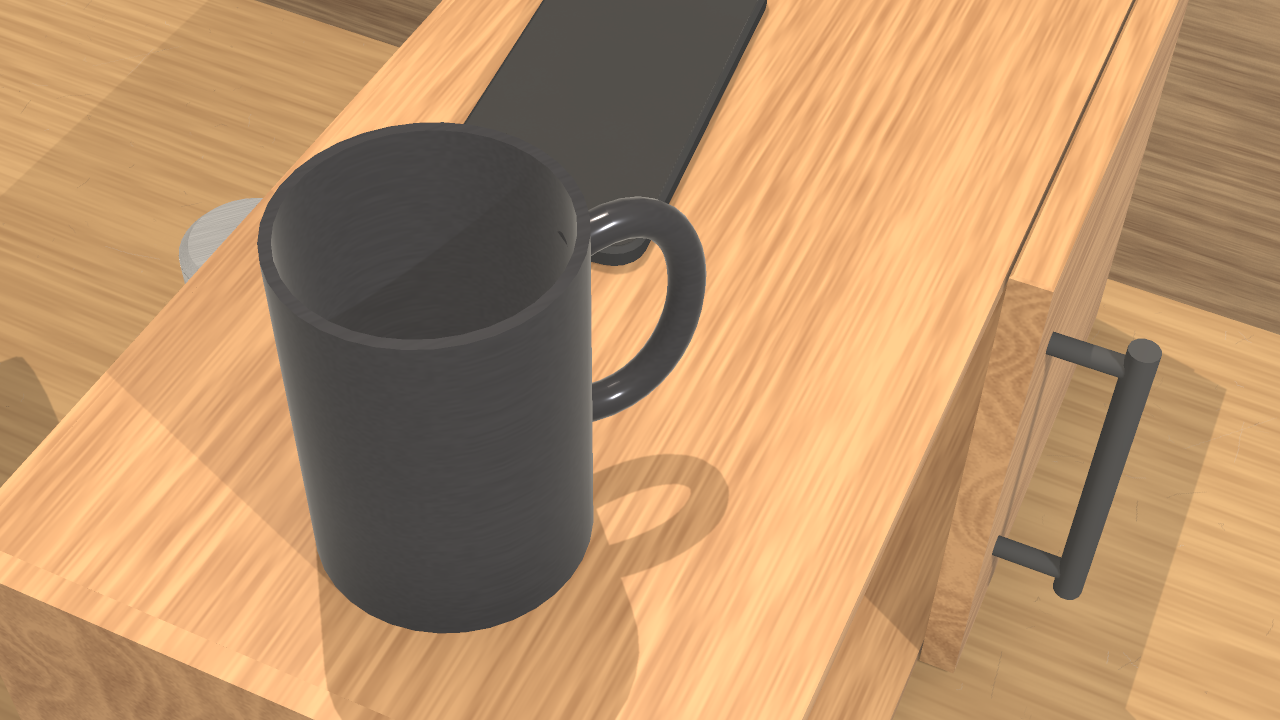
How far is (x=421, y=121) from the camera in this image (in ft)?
1.918

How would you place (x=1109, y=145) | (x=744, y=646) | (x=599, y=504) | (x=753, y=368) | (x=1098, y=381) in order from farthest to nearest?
(x=1098, y=381), (x=1109, y=145), (x=753, y=368), (x=599, y=504), (x=744, y=646)

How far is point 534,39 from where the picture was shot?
602 mm

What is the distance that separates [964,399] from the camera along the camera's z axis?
78.0cm

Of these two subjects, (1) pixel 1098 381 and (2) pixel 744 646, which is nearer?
(2) pixel 744 646

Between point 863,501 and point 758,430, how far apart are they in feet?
0.121

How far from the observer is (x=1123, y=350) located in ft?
2.668

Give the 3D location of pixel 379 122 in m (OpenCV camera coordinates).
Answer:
(-0.086, -0.078, 0.584)

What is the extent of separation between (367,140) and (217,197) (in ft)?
1.580

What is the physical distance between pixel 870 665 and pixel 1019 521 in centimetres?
10.5

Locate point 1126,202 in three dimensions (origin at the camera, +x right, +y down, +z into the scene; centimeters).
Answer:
(20.5, -6.6, 74.8)

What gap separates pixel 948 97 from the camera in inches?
23.49

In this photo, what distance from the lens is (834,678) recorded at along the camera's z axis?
68.2 cm

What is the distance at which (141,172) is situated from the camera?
887 mm

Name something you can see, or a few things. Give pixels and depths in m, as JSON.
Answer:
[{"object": "mug", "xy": [470, 419], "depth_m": 0.390}]

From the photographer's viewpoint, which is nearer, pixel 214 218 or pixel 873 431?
pixel 873 431

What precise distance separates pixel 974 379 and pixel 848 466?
1.035 ft

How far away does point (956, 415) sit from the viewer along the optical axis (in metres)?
0.774
